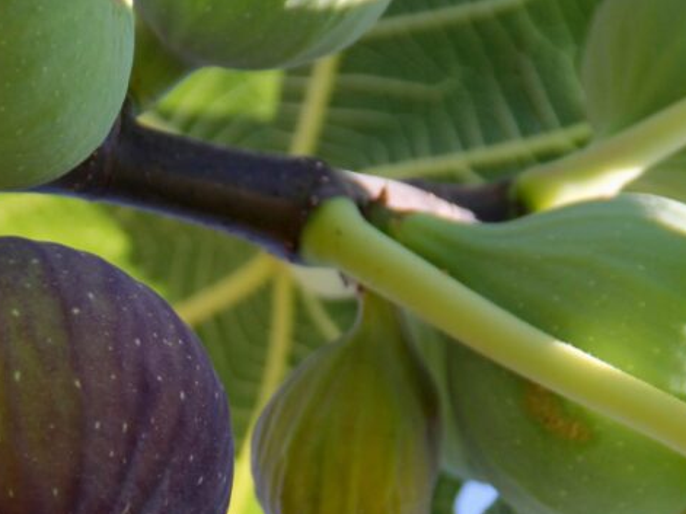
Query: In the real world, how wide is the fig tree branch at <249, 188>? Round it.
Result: Probably around 1 cm.
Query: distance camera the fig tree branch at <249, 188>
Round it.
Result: Depth: 29 cm.
